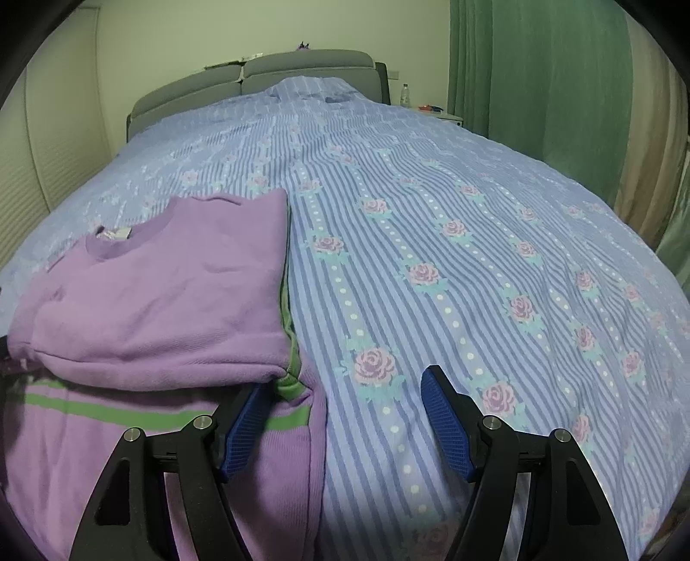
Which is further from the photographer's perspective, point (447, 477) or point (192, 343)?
point (192, 343)

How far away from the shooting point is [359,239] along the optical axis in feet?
0.567

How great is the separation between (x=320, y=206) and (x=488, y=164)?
0.258 m

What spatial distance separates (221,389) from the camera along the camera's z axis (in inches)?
4.08

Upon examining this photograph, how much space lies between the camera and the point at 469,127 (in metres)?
1.423

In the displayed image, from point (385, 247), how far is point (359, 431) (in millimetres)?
112

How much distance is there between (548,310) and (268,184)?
0.842 feet

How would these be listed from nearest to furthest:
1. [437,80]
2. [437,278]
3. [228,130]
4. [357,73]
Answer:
[437,278] < [228,130] < [357,73] < [437,80]

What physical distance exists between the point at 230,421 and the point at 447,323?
4.23 inches

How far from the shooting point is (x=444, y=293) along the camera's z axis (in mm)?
141

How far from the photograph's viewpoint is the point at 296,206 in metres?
0.200

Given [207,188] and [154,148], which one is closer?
[207,188]

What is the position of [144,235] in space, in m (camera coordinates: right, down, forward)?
(-0.192, -0.057, 0.192)

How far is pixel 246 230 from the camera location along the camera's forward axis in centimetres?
17.2

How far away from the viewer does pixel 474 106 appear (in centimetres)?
126.6

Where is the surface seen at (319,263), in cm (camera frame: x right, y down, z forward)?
(-1.7, -2.0, 15.7)

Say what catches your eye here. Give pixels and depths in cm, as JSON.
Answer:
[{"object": "sweater", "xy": [164, 302], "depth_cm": 12.1}, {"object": "bottle", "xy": [404, 92], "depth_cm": 156.6}, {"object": "grey headboard", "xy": [258, 77], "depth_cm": 118.0}]

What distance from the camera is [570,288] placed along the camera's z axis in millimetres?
143
